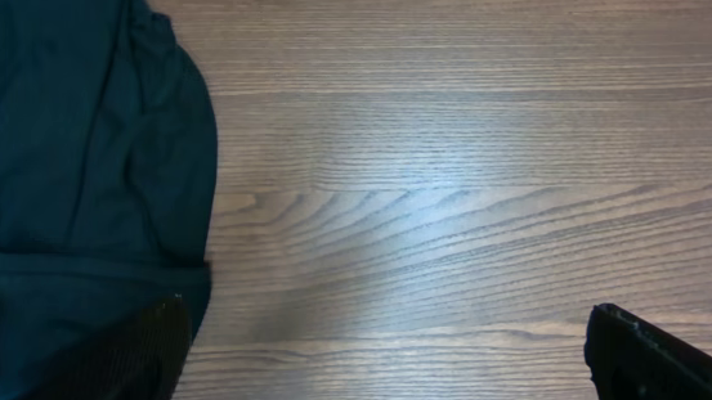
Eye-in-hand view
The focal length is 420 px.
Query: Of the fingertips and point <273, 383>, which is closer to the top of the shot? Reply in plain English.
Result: The fingertips are nearer the top of the shot than point <273, 383>.
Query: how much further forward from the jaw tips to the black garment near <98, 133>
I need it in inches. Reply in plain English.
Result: Along the tool axis, the black garment near <98, 133> sits beyond the tool tip by 9in.
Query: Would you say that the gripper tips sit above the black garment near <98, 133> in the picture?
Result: No.
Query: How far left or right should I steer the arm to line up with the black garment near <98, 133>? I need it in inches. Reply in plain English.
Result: Taken left-right from the claw, the black garment near <98, 133> is located 9in to the left.
